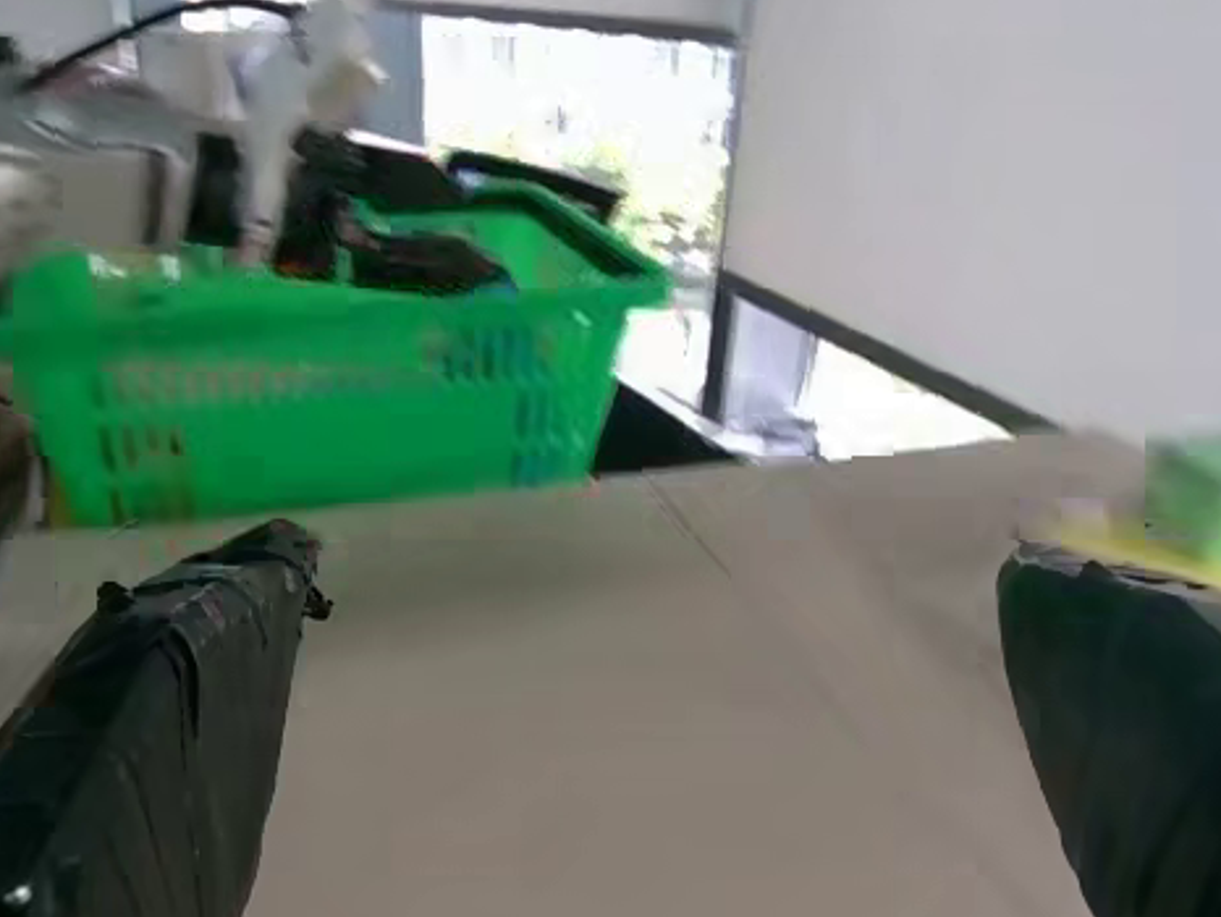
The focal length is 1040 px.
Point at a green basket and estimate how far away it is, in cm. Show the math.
Location: (195, 386)
Endpoints: (20, 397), (625, 321)
Size in pixels = sqrt((625 - 20)^2 + (397 - 321)^2) = 610 px
Actual size ≈ 37.1 cm
Depth = focal length * actual size / size in pixels = 1040 * 37.1 / 610 = 63.3 cm
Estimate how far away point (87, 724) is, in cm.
6.3
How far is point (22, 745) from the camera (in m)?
0.062
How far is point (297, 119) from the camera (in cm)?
40.2
